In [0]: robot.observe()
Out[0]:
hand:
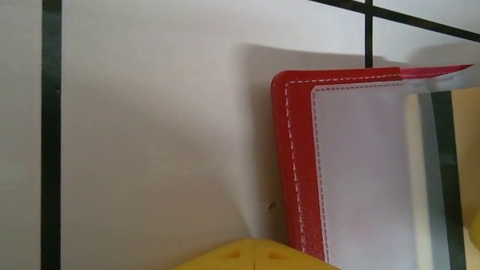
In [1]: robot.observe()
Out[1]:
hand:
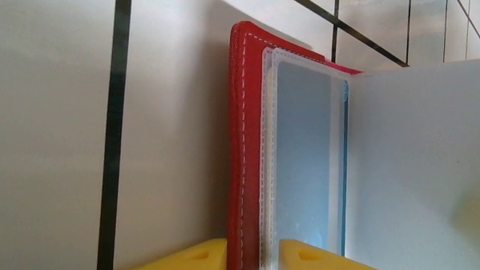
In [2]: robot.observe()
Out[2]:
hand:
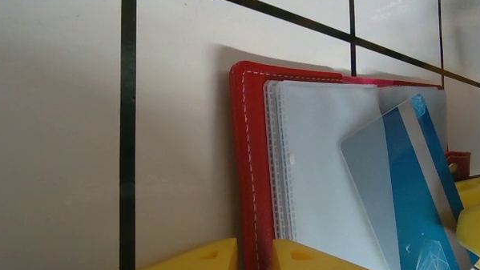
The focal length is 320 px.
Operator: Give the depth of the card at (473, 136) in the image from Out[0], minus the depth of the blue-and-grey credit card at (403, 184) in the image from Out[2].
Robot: -0.9 inches
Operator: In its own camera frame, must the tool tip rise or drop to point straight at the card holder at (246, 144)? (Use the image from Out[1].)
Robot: Up
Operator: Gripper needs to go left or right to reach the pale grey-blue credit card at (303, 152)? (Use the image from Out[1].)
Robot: Right
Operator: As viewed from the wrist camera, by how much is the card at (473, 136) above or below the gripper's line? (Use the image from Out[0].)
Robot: 1.0 inches up
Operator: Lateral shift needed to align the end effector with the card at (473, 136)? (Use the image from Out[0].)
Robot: 3.0 inches to the right
